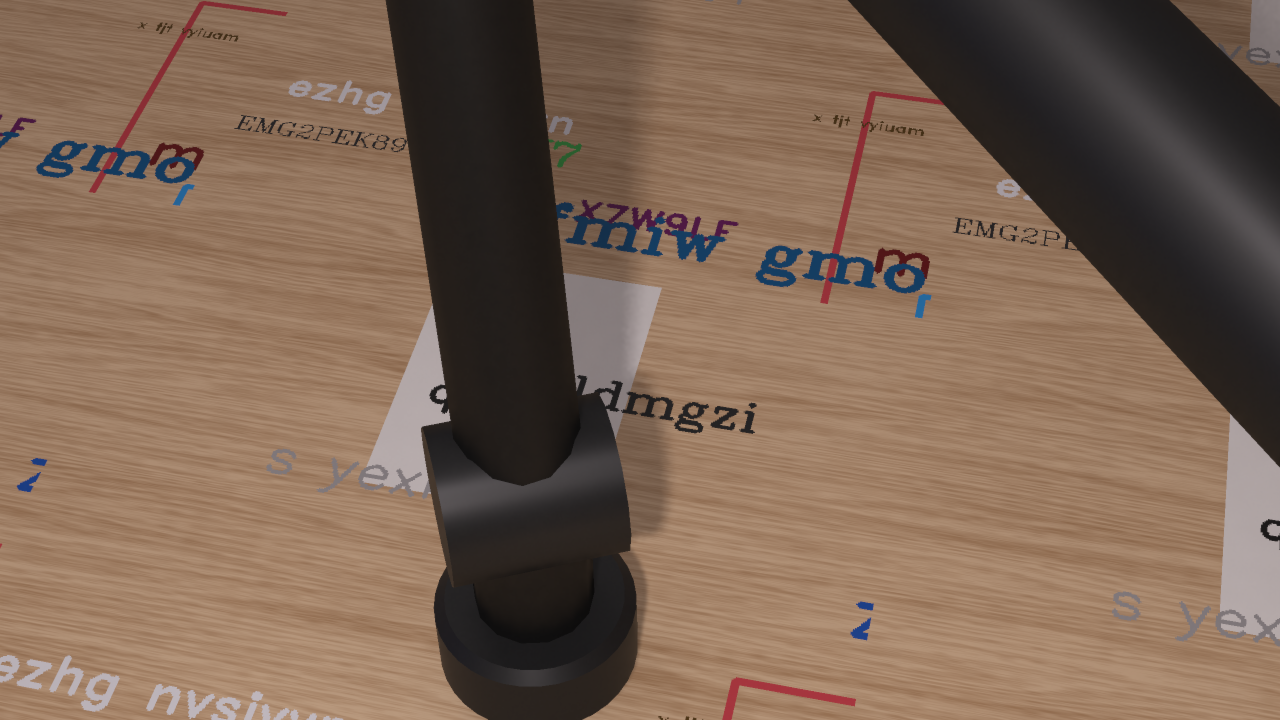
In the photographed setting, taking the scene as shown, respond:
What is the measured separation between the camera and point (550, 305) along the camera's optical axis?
0.633 meters

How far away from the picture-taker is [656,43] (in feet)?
3.236

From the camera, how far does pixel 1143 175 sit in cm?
34.7

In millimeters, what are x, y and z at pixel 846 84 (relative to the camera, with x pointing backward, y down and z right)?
(-964, -127, 95)

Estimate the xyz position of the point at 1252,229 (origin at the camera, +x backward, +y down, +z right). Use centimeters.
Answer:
(-33.7, -2.1, 9.8)

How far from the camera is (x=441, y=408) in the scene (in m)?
0.836

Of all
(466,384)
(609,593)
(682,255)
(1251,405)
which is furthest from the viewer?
(682,255)

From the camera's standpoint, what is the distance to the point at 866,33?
989mm

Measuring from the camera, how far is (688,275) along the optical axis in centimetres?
88.4

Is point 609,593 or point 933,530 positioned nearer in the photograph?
point 609,593

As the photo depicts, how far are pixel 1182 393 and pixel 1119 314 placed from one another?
4.7cm

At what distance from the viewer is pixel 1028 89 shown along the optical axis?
36.1 cm

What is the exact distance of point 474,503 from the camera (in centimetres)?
65.9

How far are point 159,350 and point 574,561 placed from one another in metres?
0.259

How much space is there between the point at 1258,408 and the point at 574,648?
40.8 centimetres

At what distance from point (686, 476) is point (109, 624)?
0.730 ft

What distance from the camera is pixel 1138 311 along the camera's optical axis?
14.09 inches

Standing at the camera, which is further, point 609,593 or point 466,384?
point 609,593

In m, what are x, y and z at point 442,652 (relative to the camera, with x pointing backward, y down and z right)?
(-0.733, 0.102, -0.069)

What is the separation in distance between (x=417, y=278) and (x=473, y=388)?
0.818ft

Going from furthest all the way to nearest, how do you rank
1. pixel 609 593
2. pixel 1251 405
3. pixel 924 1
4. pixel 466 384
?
1. pixel 609 593
2. pixel 466 384
3. pixel 924 1
4. pixel 1251 405

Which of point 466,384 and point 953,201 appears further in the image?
point 953,201

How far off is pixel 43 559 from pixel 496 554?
217 mm
